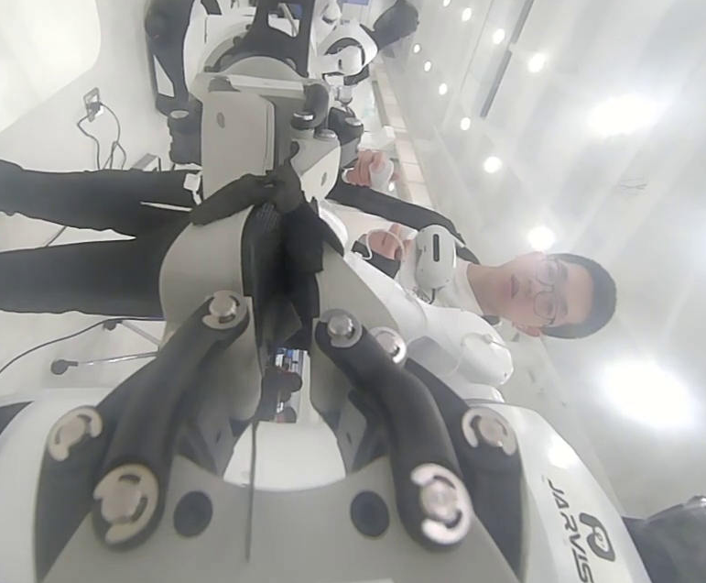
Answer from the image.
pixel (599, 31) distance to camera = 15.5 ft
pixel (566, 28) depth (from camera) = 16.5 ft
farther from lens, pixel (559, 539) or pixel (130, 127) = pixel (130, 127)
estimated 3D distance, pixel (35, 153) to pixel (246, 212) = 5.3 ft
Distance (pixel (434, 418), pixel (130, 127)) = 7.7 ft
